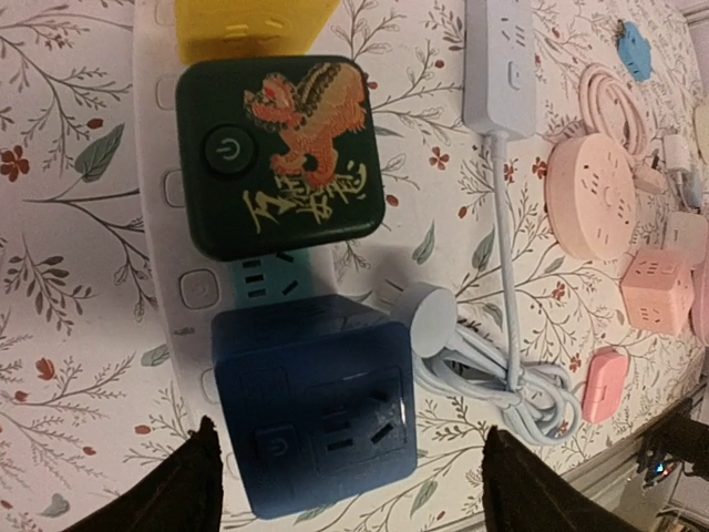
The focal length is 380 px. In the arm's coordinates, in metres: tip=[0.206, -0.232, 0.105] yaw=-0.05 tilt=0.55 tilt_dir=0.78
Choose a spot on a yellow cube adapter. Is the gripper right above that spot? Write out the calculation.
Yellow cube adapter: pixel (255, 29)
Where the gripper would land: (336, 432)
Error right in the picture ≈ -0.021 m
Error up in the picture ≈ 0.137 m
Picture right, in the arm's axes = (cos(yaw), sin(yaw)) = (cos(-0.05), sin(-0.05)) = (0.999, -0.050)
Picture up, in the arm's axes = (-sin(yaw), cos(yaw)) = (0.050, 0.999)
Move = error right × picture right + error up × picture up = -0.021 × (0.999, -0.050) + 0.137 × (0.050, 0.999) = (-0.014, 0.138) m
New position = tip + move = (0.206, -0.232) + (-0.014, 0.138) = (0.192, -0.094) m
Distance to move = √((-0.014)² + 0.138²) = 0.139 m
Lined up (within 0.02 m)? 0.139 ≥ 0.02, so no
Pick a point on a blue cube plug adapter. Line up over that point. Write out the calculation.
Blue cube plug adapter: pixel (316, 415)
Where the gripper would land: (336, 432)
Error right in the picture ≈ -0.005 m
Error up in the picture ≈ 0.007 m
Picture right, in the arm's axes = (cos(yaw), sin(yaw)) = (cos(-0.05), sin(-0.05)) = (0.999, -0.050)
Picture up, in the arm's axes = (-sin(yaw), cos(yaw)) = (0.050, 0.999)
Move = error right × picture right + error up × picture up = -0.005 × (0.999, -0.050) + 0.007 × (0.050, 0.999) = (-0.005, 0.007) m
New position = tip + move = (0.206, -0.232) + (-0.005, 0.007) = (0.201, -0.225) m
Distance to move = √((-0.005)² + 0.007²) = 0.009 m
Lined up before the move (within 0.02 m)? 0.009 < 0.02, so yes
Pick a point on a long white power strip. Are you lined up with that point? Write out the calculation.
Long white power strip: pixel (166, 256)
Where the gripper would land: (336, 432)
Error right in the picture ≈ -0.051 m
Error up in the picture ≈ 0.052 m
Picture right, in the arm's axes = (cos(yaw), sin(yaw)) = (cos(-0.05), sin(-0.05)) = (0.999, -0.050)
Picture up, in the arm's axes = (-sin(yaw), cos(yaw)) = (0.050, 0.999)
Move = error right × picture right + error up × picture up = -0.051 × (0.999, -0.050) + 0.052 × (0.050, 0.999) = (-0.048, 0.054) m
New position = tip + move = (0.206, -0.232) + (-0.048, 0.054) = (0.158, -0.178) m
Distance to move = √((-0.048)² + 0.054²) = 0.072 m
Lined up (within 0.02 m)? 0.072 ≥ 0.02, so no
